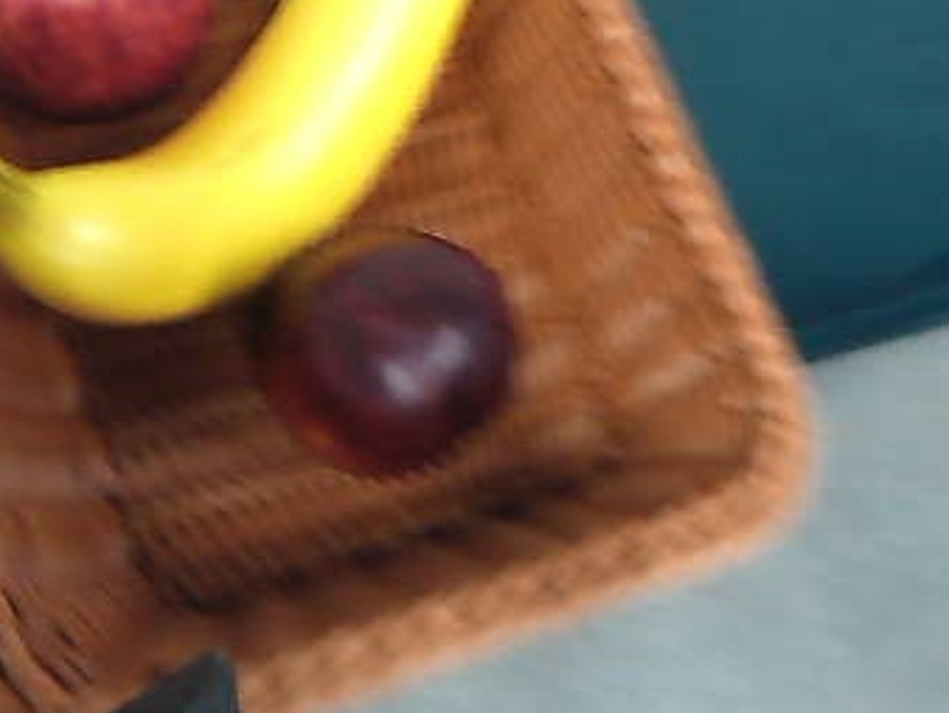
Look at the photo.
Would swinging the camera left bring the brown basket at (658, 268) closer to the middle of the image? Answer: no
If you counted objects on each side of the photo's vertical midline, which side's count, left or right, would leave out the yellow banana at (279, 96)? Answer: right
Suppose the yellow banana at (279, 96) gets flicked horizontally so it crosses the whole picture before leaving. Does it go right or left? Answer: right
